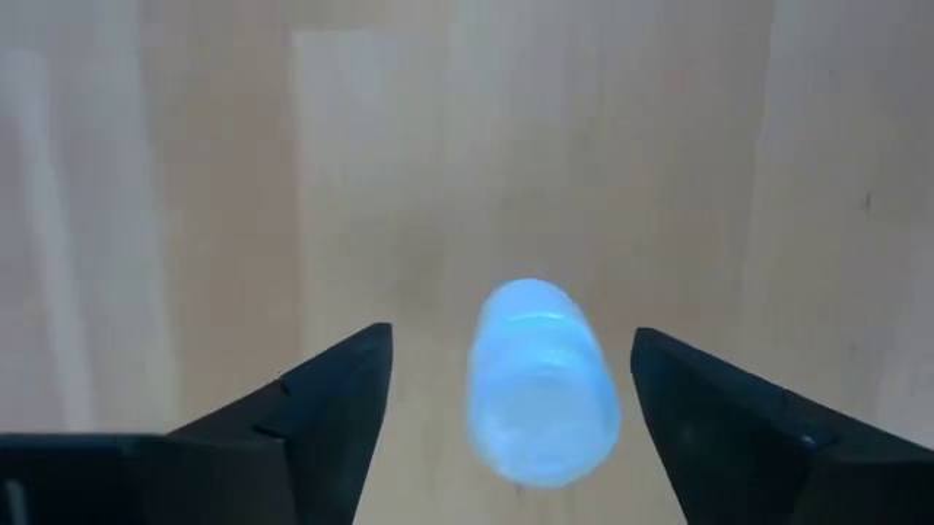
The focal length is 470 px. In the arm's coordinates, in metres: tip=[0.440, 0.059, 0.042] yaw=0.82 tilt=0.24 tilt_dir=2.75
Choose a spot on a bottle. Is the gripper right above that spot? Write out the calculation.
Bottle: pixel (540, 382)
Where the gripper would land: (514, 349)
Error right in the image ≈ 0.005 m
Error up in the image ≈ -0.001 m
Image right, in the arm's axes = (cos(yaw), sin(yaw)) = (cos(0.82), sin(0.82)) = (0.682, 0.731)
Image up, in the arm's axes = (-sin(yaw), cos(yaw)) = (-0.731, 0.682)
Move = error right × image right + error up × image up = 0.005 × (0.682, 0.731) + (-0.001) × (-0.731, 0.682) = (0.004, 0.003) m
New position = tip + move = (0.440, 0.059) + (0.004, 0.003) = (0.444, 0.062) m
Length of the move = √(0.004² + 0.003²) = 0.005 m
Lined up (within 0.02 m)? 0.005 < 0.02, so yes
